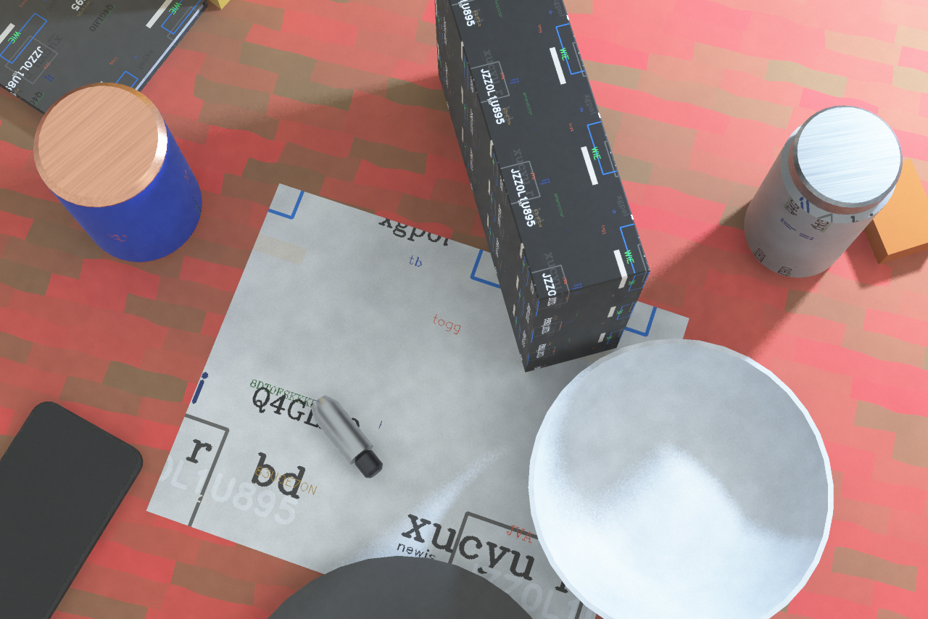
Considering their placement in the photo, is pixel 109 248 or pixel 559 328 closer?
pixel 559 328

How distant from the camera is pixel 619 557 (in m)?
0.79

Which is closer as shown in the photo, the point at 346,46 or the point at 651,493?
the point at 651,493

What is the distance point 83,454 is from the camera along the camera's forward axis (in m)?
0.80

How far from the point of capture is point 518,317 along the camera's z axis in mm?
777

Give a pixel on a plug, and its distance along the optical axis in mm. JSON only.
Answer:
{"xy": [346, 435], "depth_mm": 796}

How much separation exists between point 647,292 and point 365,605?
254 mm

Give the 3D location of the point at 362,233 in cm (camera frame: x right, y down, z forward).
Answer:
(-6.3, -4.8, 84.8)

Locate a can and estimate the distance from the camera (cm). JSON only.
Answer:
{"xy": [118, 171], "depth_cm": 74.2}

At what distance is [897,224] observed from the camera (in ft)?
2.71

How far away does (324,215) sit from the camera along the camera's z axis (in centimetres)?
85.1

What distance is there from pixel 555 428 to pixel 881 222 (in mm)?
240

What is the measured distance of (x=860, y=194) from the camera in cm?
71.7

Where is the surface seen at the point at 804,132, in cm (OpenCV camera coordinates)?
(18.2, -9.5, 72.7)

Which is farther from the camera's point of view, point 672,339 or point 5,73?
point 5,73

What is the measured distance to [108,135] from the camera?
29.44 inches

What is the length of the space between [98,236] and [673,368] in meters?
0.35

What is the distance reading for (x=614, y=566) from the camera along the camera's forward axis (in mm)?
784

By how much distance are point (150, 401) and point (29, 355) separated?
8.1 centimetres
